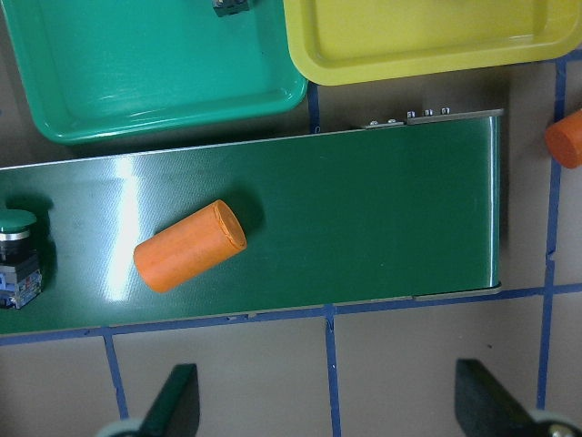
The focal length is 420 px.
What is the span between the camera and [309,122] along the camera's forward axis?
40.8 cm

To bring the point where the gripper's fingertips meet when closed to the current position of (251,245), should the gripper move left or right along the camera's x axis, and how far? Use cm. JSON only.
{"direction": "left", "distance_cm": 4.8}

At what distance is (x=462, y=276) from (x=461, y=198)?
70mm

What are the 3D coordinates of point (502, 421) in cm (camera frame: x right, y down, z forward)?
(5.6, 5.4, 11.2)

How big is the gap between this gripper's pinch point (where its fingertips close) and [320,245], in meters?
0.211

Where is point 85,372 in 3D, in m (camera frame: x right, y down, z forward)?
(-0.234, 0.174, 0.475)

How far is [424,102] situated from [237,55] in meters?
0.181

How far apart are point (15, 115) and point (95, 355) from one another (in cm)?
26.4

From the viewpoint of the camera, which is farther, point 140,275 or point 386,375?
point 386,375

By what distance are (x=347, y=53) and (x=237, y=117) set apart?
0.388ft

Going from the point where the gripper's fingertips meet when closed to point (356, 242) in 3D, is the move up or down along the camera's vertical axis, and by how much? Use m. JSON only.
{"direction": "up", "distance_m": 0.037}

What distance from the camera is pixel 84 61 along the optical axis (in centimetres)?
39.1

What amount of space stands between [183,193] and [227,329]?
177mm

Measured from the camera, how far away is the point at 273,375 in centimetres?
47.8

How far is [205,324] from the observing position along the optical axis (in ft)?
1.513

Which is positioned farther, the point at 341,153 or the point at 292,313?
the point at 292,313

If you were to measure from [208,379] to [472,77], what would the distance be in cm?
41.8

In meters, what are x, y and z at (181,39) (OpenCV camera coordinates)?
(-0.102, -0.164, 0.387)

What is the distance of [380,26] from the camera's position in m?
0.386

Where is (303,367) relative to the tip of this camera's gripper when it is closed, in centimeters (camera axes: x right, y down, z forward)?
(0.0, 10.9, 31.5)

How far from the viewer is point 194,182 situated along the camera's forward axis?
14.01 inches

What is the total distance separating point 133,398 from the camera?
48.4cm

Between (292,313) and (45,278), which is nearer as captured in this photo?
(45,278)

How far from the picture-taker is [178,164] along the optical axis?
13.85 inches

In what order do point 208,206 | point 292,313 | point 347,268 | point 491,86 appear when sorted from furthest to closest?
point 292,313
point 491,86
point 347,268
point 208,206

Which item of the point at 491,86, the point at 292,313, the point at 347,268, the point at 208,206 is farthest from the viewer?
the point at 292,313

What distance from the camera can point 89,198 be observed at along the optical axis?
1.178 feet
